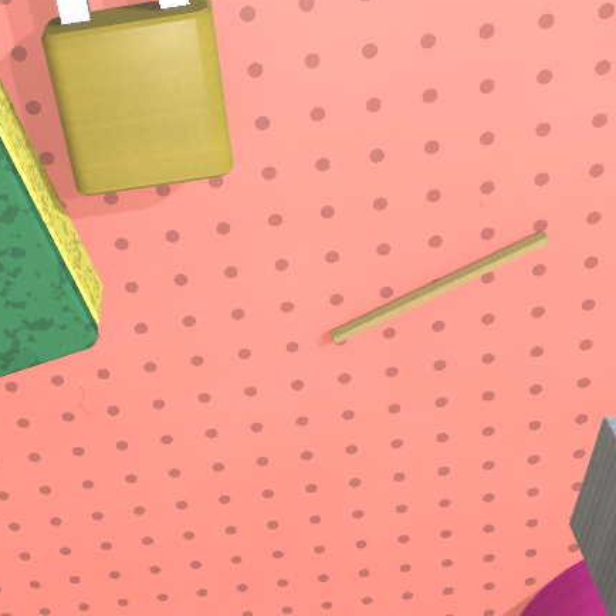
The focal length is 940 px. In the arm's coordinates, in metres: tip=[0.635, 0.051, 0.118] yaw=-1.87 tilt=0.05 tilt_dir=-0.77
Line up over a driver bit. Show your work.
Driver bit: at (440, 286)
Going straight down, the gripper lands at: (136, 87)
Offset right in the image ≈ 0.079 m
Offset up in the image ≈ -0.059 m
Image right, in the arm's axes = (cos(yaw), sin(yaw)) = (cos(-1.87), sin(-1.87)) = (-0.295, -0.956)
Image up, in the arm's axes = (-sin(yaw), cos(yaw)) = (0.956, -0.295)
Move = offset right × image right + offset up × image up = 0.079 × (-0.295, -0.956) + (-0.059) × (0.956, -0.295) = (-0.080, -0.058) m
Goal = tip + move = (0.635, 0.051) + (-0.080, -0.058) = (0.555, -0.007) m
Length of the move = √((-0.080)² + (-0.058)²) = 0.099 m
Lined up already (within 0.02 m)? 0.099 ≥ 0.02, so no
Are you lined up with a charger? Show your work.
Charger: at (136, 78)
Going straight down, the gripper lands at: (136, 87)
Offset right in the image ≈ 0.000 m
Offset up in the image ≈ 0.002 m
Image right, in the arm's axes = (cos(yaw), sin(yaw)) = (cos(-1.87), sin(-1.87)) = (-0.295, -0.956)
Image up, in the arm's axes = (-sin(yaw), cos(yaw)) = (0.956, -0.295)
Move = offset right × image right + offset up × image up = 0.000 × (-0.295, -0.956) + 0.002 × (0.956, -0.295) = (0.002, -0.001) m
Goal = tip + move = (0.635, 0.051) + (0.002, -0.001) = (0.637, 0.050) m
Length of the move = √(0.002² + (-0.001)²) = 0.002 m
Lined up (within 0.02 m)? 0.002 < 0.02, so yes
